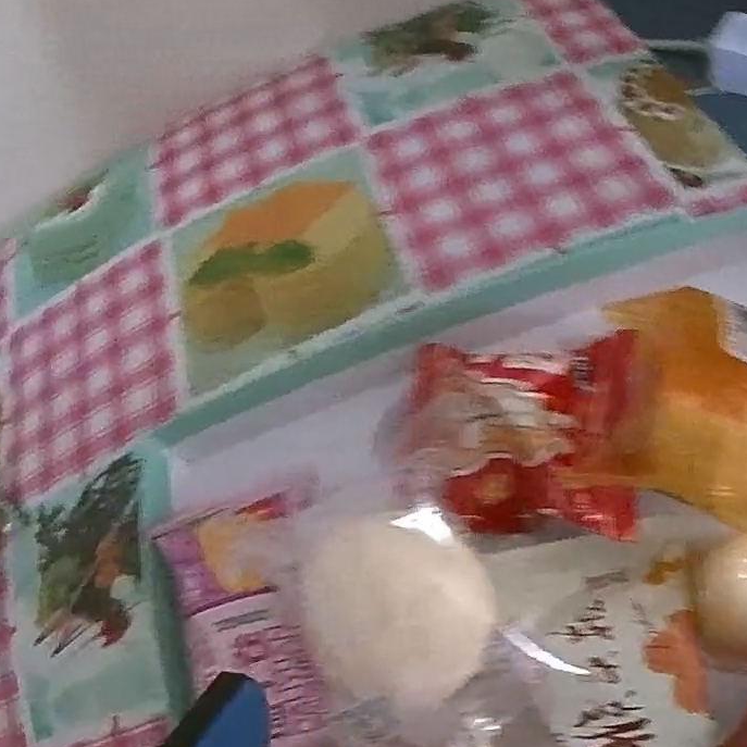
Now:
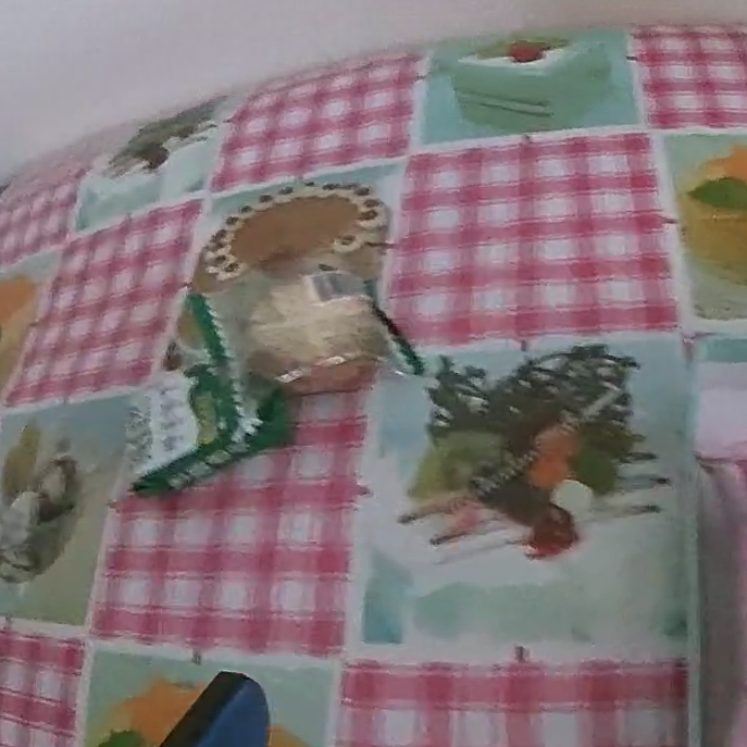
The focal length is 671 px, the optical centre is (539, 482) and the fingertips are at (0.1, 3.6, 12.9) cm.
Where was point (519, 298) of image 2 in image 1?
[79, 434]
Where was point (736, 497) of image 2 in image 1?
[167, 563]
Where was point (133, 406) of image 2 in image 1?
out of view
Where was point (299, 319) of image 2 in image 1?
out of view
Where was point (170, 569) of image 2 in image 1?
out of view
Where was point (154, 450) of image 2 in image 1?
out of view
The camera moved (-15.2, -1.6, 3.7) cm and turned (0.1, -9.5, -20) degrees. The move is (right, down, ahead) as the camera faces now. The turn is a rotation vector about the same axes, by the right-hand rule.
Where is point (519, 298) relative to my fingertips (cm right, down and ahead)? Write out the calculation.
Match in image 1: (79, 434)
Lens distortion: too large to triangulate
Depth by eye ≈ 27.1 cm
Right of the camera ≈ -0.8 cm
Down from the camera ≈ -7.6 cm
From the fingertips = (right, down, depth) - fingertips = (-0.8, -7.6, 27.1) - (0.1, 3.6, 12.9) = (-0.9, -11.2, 14.2) cm
If I closed now, would that point be between the fingertips? no
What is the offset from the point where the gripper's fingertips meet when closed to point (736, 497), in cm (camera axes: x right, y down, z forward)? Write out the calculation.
Match in image 1: (167, 563)
Lens distortion: too large to triangulate
Depth by eye ≈ 18.6 cm
Right of the camera = (x - centre x) · depth / focal length = (736 - 539) · 18.6 / 671 = 5.5 cm
Down from the camera = (y - centre y) · depth / focal length = (497 - 482) · 18.6 / 671 = 0.4 cm
From the fingertips = (right, down, depth) - fingertips = (5.5, 0.4, 18.6) - (0.1, 3.6, 12.9) = (5.4, -3.2, 5.7) cm
If I closed now, would that point be between the fingertips? no
